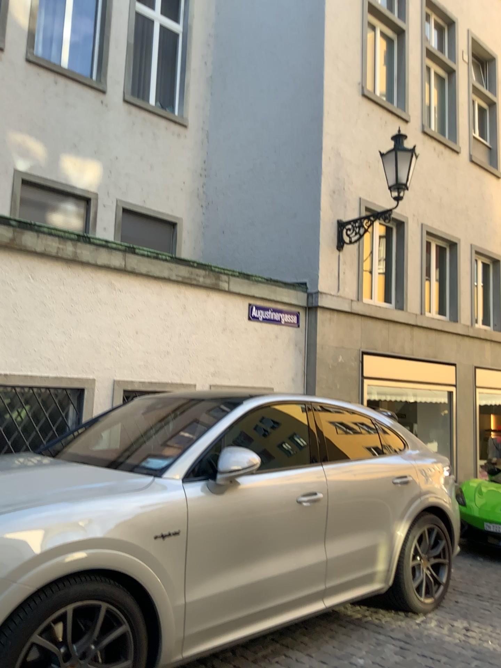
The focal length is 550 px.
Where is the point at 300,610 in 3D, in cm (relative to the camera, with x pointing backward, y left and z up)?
(-330, -30, -169)

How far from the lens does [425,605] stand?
419cm

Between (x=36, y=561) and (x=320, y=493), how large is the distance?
1827 millimetres

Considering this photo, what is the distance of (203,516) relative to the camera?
2.88m

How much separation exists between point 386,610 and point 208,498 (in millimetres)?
2140

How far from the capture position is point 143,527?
2.63m

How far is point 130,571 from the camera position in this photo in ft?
8.28

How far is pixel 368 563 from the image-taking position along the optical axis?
12.5 feet

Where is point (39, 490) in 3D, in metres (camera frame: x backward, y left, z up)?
(-2.65, 1.00, -0.78)

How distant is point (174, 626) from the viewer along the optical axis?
2.69 meters

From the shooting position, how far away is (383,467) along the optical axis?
4.06 metres

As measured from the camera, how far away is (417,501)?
426cm

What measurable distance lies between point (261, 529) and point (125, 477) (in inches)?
33.0

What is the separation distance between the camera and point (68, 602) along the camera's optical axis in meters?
2.33

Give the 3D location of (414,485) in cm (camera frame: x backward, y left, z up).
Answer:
(-423, -126, -121)
